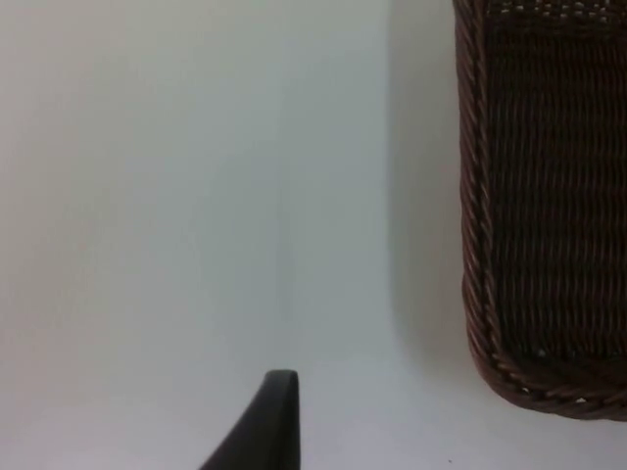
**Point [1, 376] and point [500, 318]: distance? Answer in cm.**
approx. 28.6 centimeters

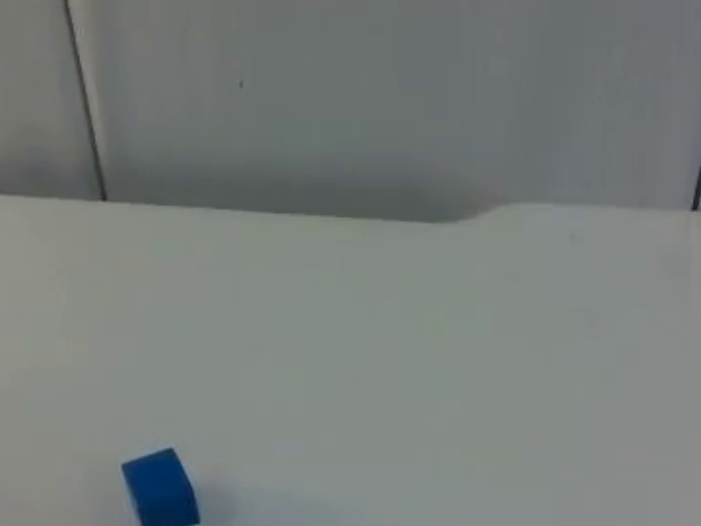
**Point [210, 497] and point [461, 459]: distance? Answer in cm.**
approx. 13.1 centimeters

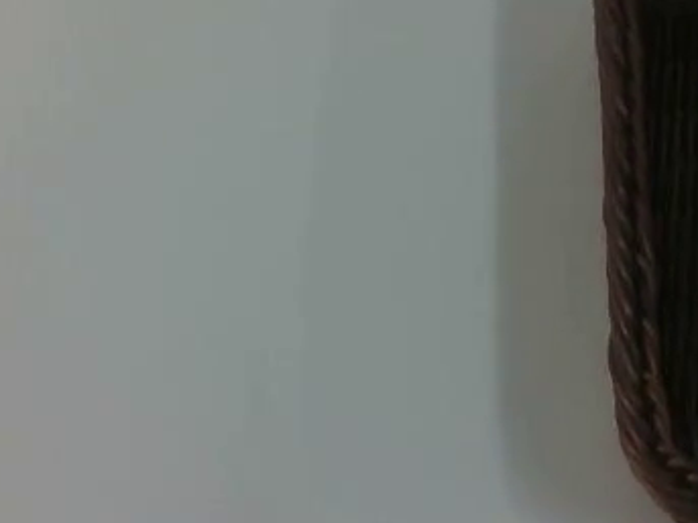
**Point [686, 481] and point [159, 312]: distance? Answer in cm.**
approx. 19.6 centimeters

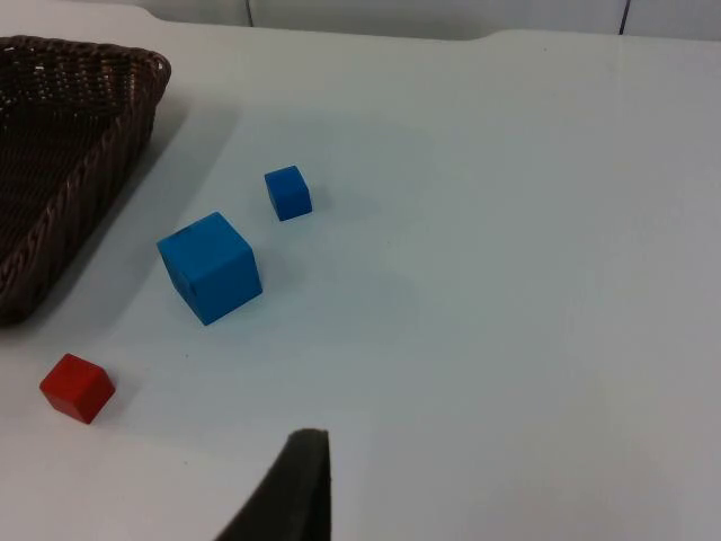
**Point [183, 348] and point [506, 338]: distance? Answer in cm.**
approx. 22.5 centimeters

